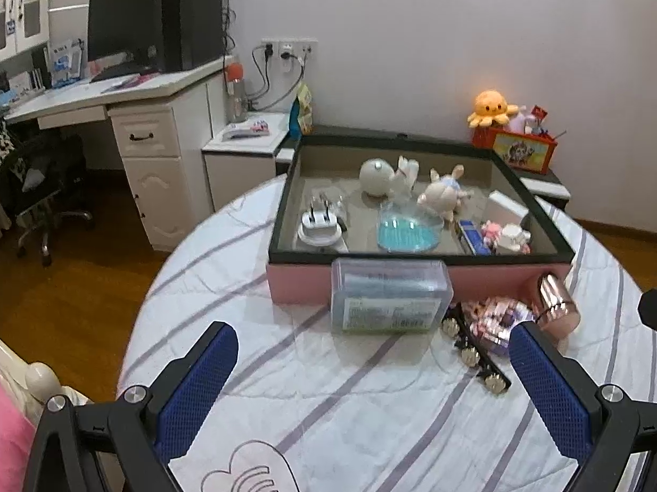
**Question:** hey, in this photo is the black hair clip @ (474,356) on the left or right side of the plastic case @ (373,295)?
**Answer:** Right.

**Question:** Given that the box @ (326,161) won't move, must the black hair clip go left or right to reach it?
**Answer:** Left.

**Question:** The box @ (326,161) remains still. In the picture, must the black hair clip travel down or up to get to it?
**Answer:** Up.

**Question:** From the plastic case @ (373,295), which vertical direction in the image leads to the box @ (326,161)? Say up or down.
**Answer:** Up.

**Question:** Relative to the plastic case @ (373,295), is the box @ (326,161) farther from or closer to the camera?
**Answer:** Farther.

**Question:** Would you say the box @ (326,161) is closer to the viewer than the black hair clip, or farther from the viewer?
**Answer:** Farther.

